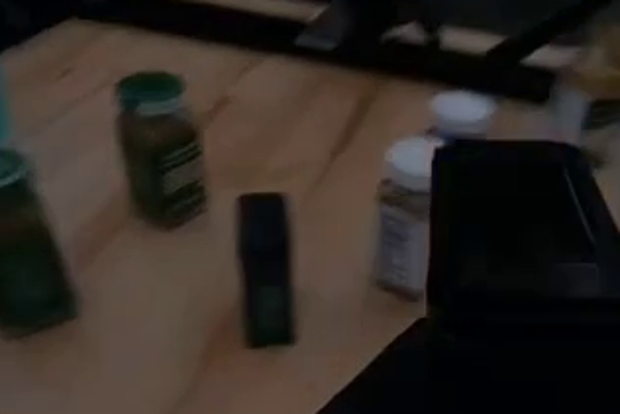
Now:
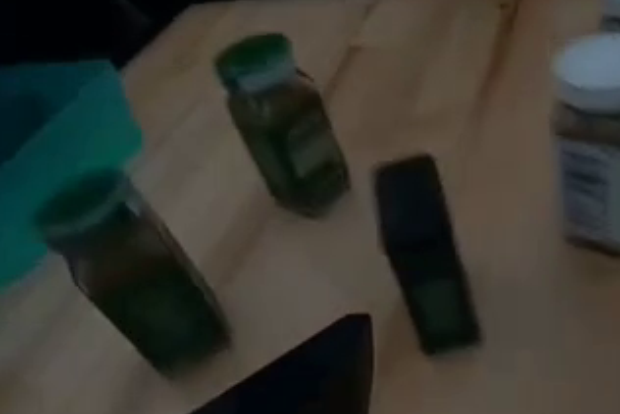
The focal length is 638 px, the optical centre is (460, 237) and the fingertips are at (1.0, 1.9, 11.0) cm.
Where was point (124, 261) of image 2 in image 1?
[10, 226]
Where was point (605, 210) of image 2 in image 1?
[407, 263]
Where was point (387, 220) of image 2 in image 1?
[245, 233]
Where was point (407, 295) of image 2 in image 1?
[248, 294]
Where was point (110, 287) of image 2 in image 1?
out of view
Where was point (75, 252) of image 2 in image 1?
out of view
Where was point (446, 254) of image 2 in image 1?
[282, 271]
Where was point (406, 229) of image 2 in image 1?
[260, 241]
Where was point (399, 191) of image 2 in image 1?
[257, 213]
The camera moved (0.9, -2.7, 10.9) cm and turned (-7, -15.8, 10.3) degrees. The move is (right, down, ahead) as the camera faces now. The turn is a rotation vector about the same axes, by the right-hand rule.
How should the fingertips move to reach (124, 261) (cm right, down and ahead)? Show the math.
Match in image 1: (10, 226)
Lens distortion: small
Corrected for the turn = (10, 226) rotated by (7, 15.8, -10.3) degrees = (232, 210)
Shift in x = 232 - 124 = 108 px
Pixels from centre = 232 - 460 = -228 px
Depth = (focal length * move right - pixels from centre * move ahead) / shift = (638 * 0.9 - (-228) * 10.9) / 108 = (574.2 - (-2485.2)) / 108 = 3059.4 / 108 = 28.3 cm
Right of the camera = (x - centre x) * depth / focal length = (124 - 460) * 28.3 / 638 = -14.9 cm
Down from the camera = (y - centre y) * depth / focal length = (261 - 237) * 28.3 / 638 = 1.1 cm
From the fingertips = (right, down, depth) - fingertips = (-14.9, 1.1, 28.3) - (1.0, 1.9, 11.0) = (-15.9, -0.8, 17.3) cm
Between the fingers? no
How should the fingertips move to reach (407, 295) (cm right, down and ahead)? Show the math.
Match in image 1: (248, 294)
Lens distortion: small
Corrected for the turn = (248, 294) rotated by (7, 15.8, -10.3) degrees = (437, 235)
Shift in y = 235 - 295 = -60 px
Pixels from centre = 235 - 237 = -2 px
Depth = (focal length * move down - pixels from centre * move ahead) / shift = (638 * (-2.7) - (-2) * 10.9) / (-60) = (-1722.6 - (-21.8)) / (-60) = -1700.8 / (-60) = 28.3 cm
Right of the camera = (x - centre x) * depth / focal length = (407 - 460) * 28.3 / 638 = -2.4 cm
Down from the camera = (y - centre y) * depth / focal length = (295 - 237) * 28.3 / 638 = 2.6 cm
From the fingertips = (right, down, depth) - fingertips = (-2.4, 2.6, 28.3) - (1.0, 1.9, 11.0) = (-3.4, 0.7, 17.3) cm
Between the fingers? no
